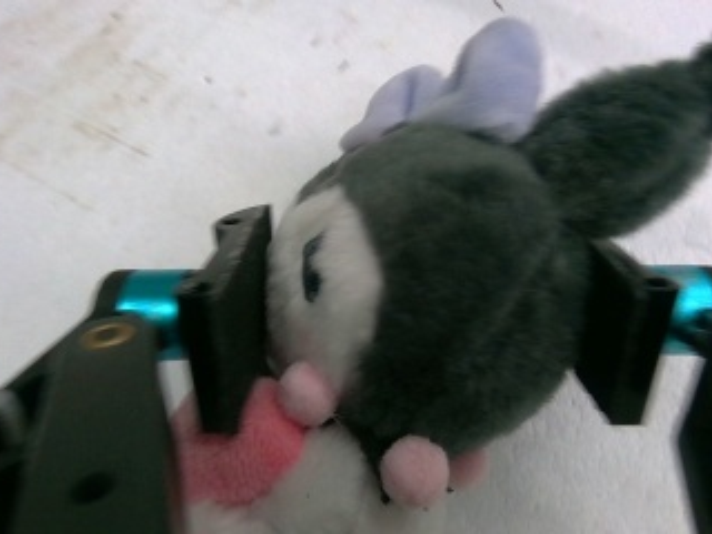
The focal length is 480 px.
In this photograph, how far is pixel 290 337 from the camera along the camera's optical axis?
8.9 centimetres

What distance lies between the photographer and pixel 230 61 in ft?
0.531

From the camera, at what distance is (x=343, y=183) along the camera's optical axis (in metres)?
0.091

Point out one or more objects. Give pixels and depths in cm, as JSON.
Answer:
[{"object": "plush toy", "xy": [452, 277], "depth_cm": 8.0}]

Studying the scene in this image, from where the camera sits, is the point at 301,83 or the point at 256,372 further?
the point at 301,83

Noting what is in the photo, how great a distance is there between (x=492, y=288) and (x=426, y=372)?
0.059 feet

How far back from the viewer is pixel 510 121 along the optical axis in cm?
9.1

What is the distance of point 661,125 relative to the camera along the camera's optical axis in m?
0.080

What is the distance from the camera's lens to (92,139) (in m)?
0.153

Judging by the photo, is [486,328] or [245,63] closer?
[486,328]

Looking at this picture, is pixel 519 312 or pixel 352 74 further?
pixel 352 74

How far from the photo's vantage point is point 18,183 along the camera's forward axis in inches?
5.82

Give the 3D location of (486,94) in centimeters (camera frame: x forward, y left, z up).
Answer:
(9.3, -2.5, 3.3)

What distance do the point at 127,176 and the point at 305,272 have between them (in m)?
0.089

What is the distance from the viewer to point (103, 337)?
71 millimetres

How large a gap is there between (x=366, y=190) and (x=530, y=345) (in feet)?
0.131

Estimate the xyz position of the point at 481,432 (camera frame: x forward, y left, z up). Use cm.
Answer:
(8.3, -2.2, -2.9)

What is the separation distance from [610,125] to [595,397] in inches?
1.90
